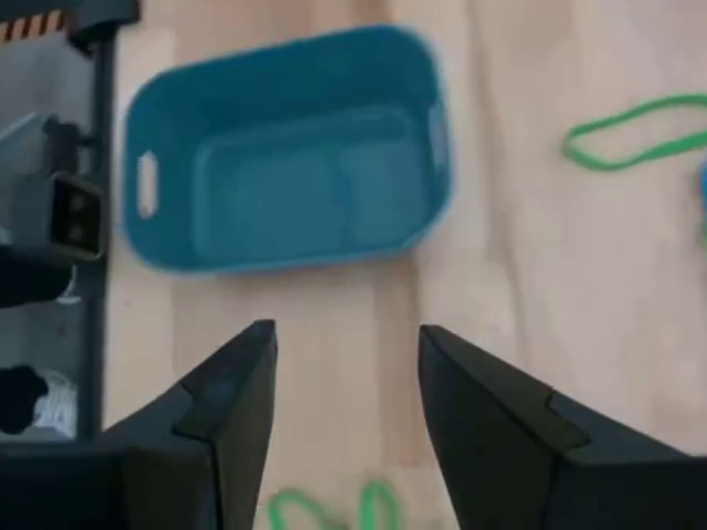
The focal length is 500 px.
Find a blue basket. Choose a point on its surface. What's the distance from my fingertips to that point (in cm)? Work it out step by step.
Where the fingertips would meet: pixel (351, 341), depth ~ 10.9 cm
Blue basket: pixel (289, 146), depth ~ 28.7 cm
Forward = object depth - fingertip depth = 28.7 - 10.9 = 17.8 cm
Right of the fingertips ~ -1.9 cm
Down from the fingertips ~ -8.2 cm
Total distance = sqrt(forward**2 + right**2 + down**2) = sqrt(17.8**2 + (-1.9)**2 + (-8.2)**2) = 19.7 cm
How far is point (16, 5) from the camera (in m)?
1.558
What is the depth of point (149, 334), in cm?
28.9
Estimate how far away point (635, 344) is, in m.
0.225
